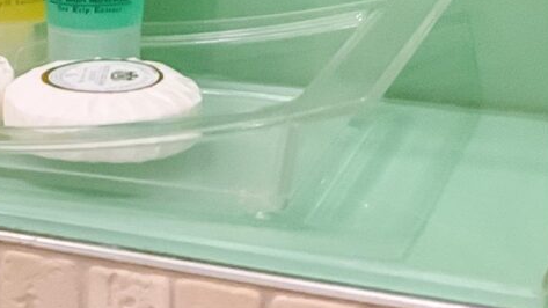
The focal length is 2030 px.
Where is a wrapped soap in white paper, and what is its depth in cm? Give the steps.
Location: (101, 103)
Edges: (4, 101), (198, 103)
Apparent size = sqrt((198 - 4)**2 + (103 - 101)**2) = 194 px
Real size ~ 4.9 cm
Distance = focal length * real size / apparent size = 2030 * 4.9 / 194 = 51.3 cm
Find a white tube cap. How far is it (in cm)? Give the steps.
Location: (93, 43)
Edges: (49, 44), (138, 42)
Apparent size = sqrt((138 - 49)**2 + (44 - 42)**2) = 89 px
Real size ~ 2.4 cm
Distance = focal length * real size / apparent size = 2030 * 2.4 / 89 = 54.7 cm
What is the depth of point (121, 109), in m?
0.505
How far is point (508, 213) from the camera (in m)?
0.497
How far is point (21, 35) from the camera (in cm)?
56.7
